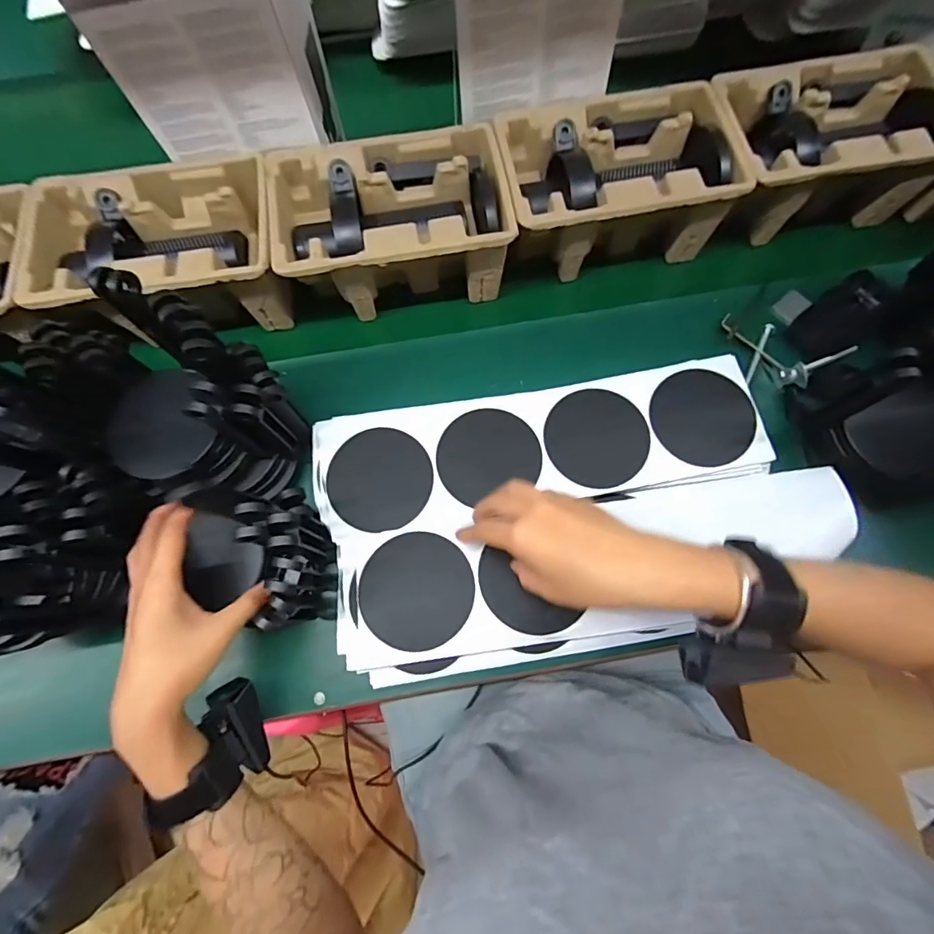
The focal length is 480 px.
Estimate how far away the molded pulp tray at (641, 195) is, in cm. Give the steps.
Edge pixels: (512, 205), (753, 165)
True size ~ 25.5 cm
Apparent size = sqrt((753 - 512)**2 + (205 - 165)**2) = 244 px
Depth = focal length * true size / apparent size = 480 * 25.5 / 244 = 50.2 cm
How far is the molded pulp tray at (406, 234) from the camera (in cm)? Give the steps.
Edge pixels: (268, 221), (516, 221)
True size ~ 25.8 cm
Apparent size = 516 - 268 = 248 px
Depth = focal length * true size / apparent size = 480 * 25.8 / 248 = 49.9 cm
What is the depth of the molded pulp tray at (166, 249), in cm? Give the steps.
Edge pixels: (15, 266), (291, 285)
True size ~ 28.2 cm
Apparent size = sqrt((291 - 15)**2 + (285 - 266)**2) = 277 px
Depth = focal length * true size / apparent size = 480 * 28.2 / 277 = 48.9 cm
